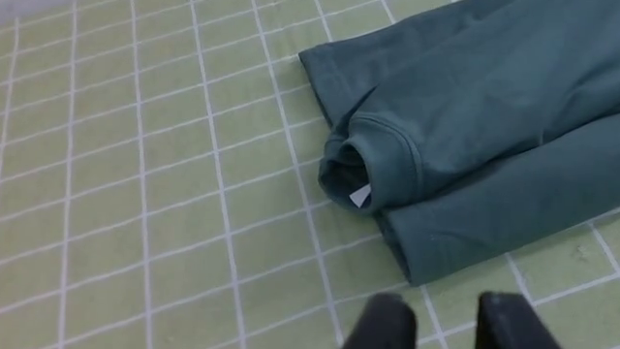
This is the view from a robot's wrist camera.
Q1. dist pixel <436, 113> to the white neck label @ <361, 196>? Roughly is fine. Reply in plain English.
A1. Best guess: 7 cm.

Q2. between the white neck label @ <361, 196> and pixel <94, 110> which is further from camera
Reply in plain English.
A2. Pixel <94, 110> is farther.

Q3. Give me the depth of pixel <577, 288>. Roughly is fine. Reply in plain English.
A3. The camera is 42 cm from pixel <577, 288>.

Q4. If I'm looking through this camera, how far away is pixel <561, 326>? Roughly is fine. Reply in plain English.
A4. It's about 41 cm away.

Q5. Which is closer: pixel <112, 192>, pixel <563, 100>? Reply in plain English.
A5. Pixel <563, 100>.

